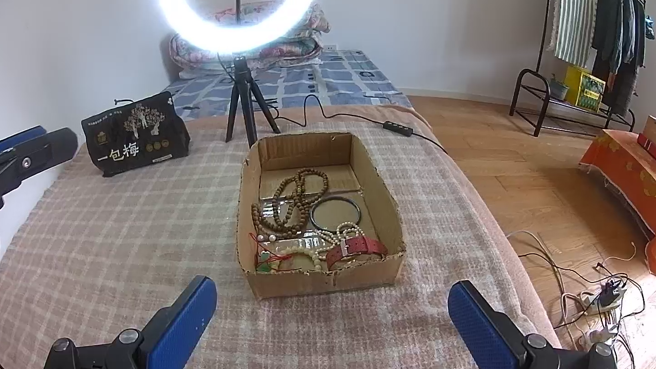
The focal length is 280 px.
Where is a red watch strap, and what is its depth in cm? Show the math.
Position in the image: (361, 245)
Endpoints: (326, 257), (381, 242)
Apparent size = √((381 − 326)² + (257 − 242)²) = 57 px
Physical size ≈ 5.8 cm
Distance from the camera = focal length × physical size ÷ apparent size = 280 × 5.8 ÷ 57 = 28.5 cm
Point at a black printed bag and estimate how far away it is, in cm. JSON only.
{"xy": [139, 134], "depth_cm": 47.2}
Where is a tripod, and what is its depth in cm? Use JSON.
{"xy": [245, 86], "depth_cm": 47.1}
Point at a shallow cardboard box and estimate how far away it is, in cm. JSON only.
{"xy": [339, 154], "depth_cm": 46.9}
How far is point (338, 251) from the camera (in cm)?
27.3
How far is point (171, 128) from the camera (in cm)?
49.0
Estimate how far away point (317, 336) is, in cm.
25.4
